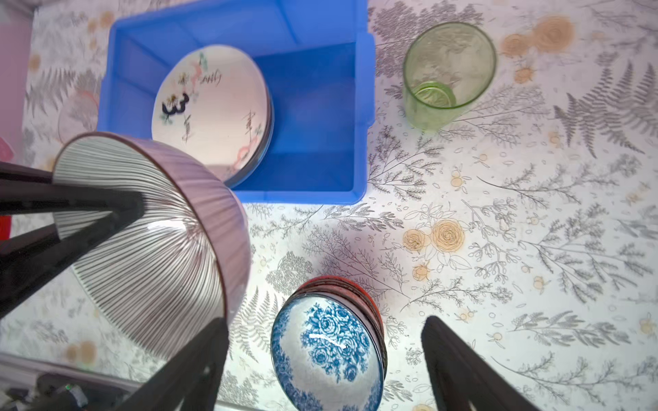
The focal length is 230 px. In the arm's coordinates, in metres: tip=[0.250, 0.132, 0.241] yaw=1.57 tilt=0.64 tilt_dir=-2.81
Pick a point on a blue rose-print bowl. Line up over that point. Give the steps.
Blue rose-print bowl: at (325, 351)
Spot straight below the gripper: (362, 262)
Error right in the image: about -0.040 m
Error up in the image: about -0.088 m
Image right, in the arm's axes = (cos(yaw), sin(yaw)) = (cos(1.57), sin(1.57)) = (0.001, 1.000)
Image up, in the arm's axes = (-sin(yaw), cos(yaw)) = (-1.000, 0.001)
Move = error right * image right + error up * image up = -0.040 * (0.001, 1.000) + (-0.088) * (-1.000, 0.001) = (0.088, -0.040) m
Target = tip + move = (0.250, 0.132) + (0.088, -0.040) = (0.338, 0.092) m
Distance to move = sqrt(0.088^2 + (-0.040)^2) = 0.097 m
Already lined up (within 0.02 m)? 0.097 >= 0.02, so no
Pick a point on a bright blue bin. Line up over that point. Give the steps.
Bright blue bin: at (307, 40)
Spot straight below the gripper: (362, 262)
Error right in the image: about -0.068 m
Error up in the image: about 0.299 m
Image right, in the arm's axes = (cos(yaw), sin(yaw)) = (cos(1.57), sin(1.57)) = (0.001, 1.000)
Image up, in the arm's axes = (-sin(yaw), cos(yaw)) = (-1.000, 0.001)
Move = error right * image right + error up * image up = -0.068 * (0.001, 1.000) + 0.299 * (-1.000, 0.001) = (-0.299, -0.068) m
Target = tip + move = (0.250, 0.132) + (-0.299, -0.068) = (-0.049, 0.064) m
Distance to move = sqrt((-0.299)^2 + (-0.068)^2) = 0.307 m
Already lined up (within 0.02 m)? 0.307 >= 0.02, so no
